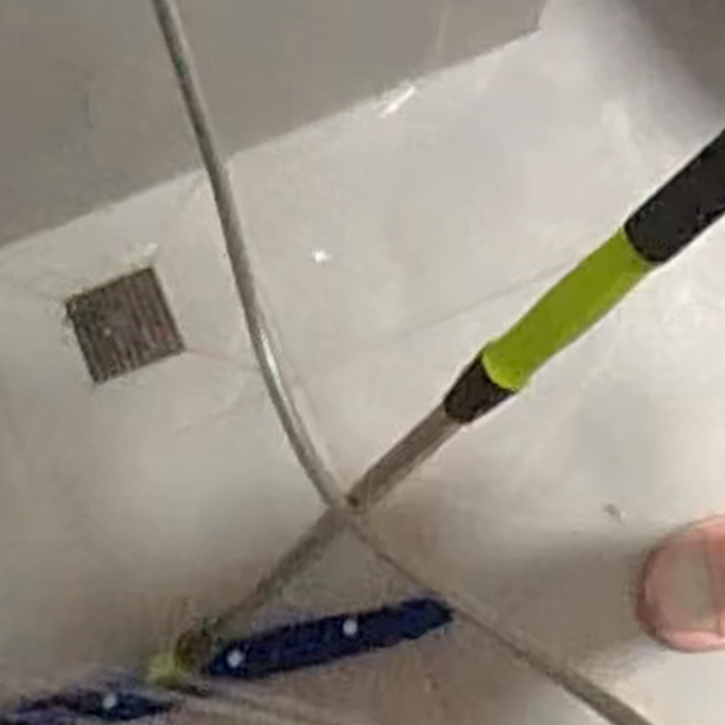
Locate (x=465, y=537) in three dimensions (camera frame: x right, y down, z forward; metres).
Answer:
(0.102, 0.172, 1.285)

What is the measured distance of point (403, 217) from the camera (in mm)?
1464

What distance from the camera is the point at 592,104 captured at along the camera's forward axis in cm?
151.4

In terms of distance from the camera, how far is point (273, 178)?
1.425 m

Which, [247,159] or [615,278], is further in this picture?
[247,159]

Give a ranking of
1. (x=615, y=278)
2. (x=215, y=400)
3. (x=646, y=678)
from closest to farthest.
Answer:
1. (x=615, y=278)
2. (x=646, y=678)
3. (x=215, y=400)

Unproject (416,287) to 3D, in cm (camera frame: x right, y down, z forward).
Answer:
(5.8, -8.2, 139.8)

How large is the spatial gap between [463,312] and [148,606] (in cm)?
45.3

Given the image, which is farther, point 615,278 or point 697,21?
point 697,21

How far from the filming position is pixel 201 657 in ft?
4.142

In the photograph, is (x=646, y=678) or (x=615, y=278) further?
(x=646, y=678)

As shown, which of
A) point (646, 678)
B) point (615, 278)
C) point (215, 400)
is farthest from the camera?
point (215, 400)

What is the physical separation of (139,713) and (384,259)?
52.8 centimetres

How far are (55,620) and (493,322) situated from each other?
55.0cm

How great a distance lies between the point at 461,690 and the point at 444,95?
2.175ft

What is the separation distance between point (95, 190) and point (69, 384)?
20.9 centimetres

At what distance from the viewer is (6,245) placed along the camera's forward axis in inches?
53.36

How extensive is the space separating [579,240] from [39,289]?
24.13 inches

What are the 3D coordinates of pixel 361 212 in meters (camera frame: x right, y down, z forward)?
(-0.001, -0.169, 1.437)

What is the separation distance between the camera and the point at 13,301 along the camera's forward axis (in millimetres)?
1379

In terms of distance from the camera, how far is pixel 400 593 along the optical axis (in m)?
1.281

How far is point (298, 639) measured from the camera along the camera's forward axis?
127.6 cm

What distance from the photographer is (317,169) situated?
144.8cm
